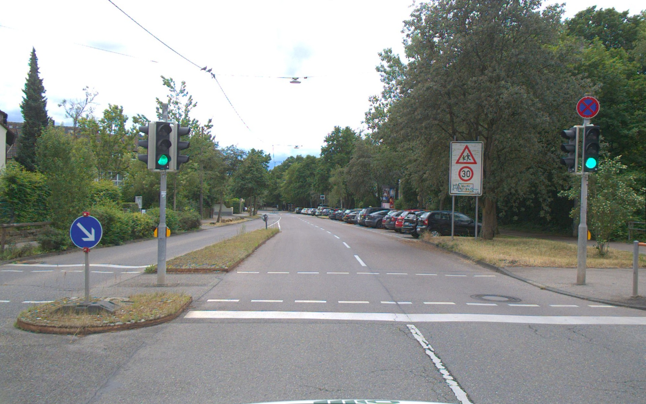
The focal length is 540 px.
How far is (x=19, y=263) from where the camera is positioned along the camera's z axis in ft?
46.6

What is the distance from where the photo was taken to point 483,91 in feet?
62.2

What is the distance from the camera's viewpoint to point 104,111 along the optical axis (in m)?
46.9

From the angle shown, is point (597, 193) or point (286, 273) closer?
point (286, 273)

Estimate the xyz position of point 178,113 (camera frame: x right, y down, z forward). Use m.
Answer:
(-8.61, -4.63, 31.22)

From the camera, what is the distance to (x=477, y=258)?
51.5ft

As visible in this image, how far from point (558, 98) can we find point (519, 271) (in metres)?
8.33

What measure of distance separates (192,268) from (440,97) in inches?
605

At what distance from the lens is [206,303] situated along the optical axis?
331 inches

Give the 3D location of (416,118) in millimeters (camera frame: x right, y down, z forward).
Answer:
(3343, -2893, 20626)

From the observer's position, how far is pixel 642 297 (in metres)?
9.13

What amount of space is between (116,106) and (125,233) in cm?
2853

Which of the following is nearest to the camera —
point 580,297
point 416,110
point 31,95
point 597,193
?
point 580,297

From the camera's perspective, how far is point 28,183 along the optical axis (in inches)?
833

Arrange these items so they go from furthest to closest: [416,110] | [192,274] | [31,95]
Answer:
[31,95]
[416,110]
[192,274]

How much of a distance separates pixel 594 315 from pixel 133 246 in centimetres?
1633

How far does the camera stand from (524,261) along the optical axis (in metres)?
13.9

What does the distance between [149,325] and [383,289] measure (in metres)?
4.62

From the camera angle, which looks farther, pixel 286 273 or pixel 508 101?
pixel 508 101

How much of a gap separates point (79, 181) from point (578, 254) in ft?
51.3

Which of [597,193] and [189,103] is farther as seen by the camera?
[189,103]

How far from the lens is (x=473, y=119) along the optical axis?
78.8 ft

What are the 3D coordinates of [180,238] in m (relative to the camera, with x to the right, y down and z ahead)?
(-6.93, 1.78, 25.39)
